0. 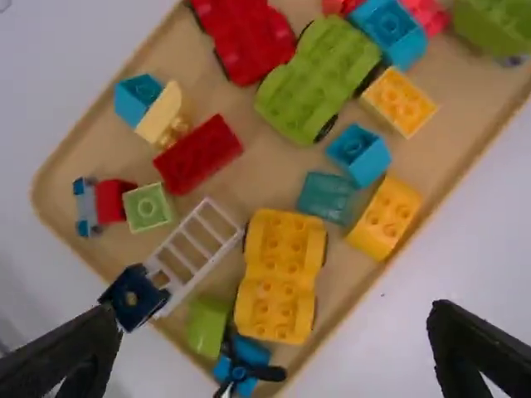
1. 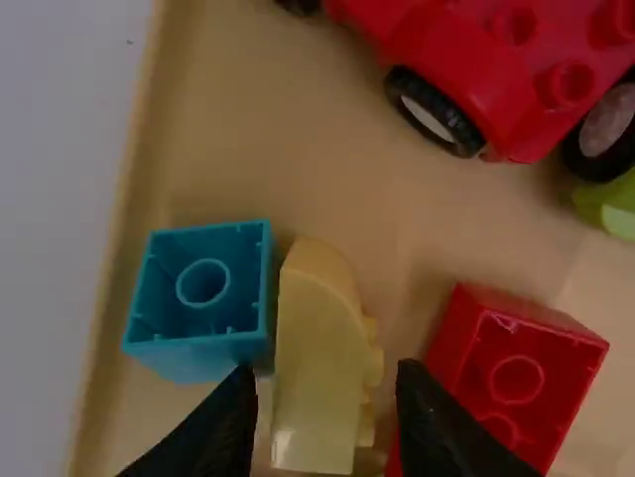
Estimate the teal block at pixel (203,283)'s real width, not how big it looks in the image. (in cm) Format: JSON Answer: {"value_cm": 3}
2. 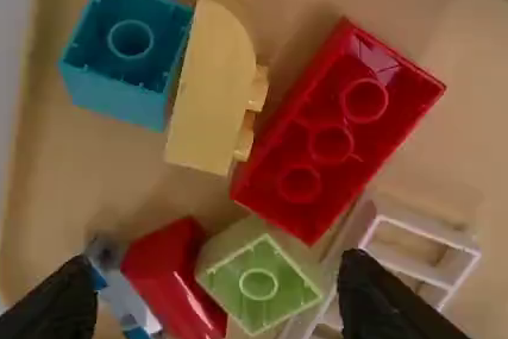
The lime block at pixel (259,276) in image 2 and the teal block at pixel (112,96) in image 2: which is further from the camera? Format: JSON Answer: {"value": "lime block"}
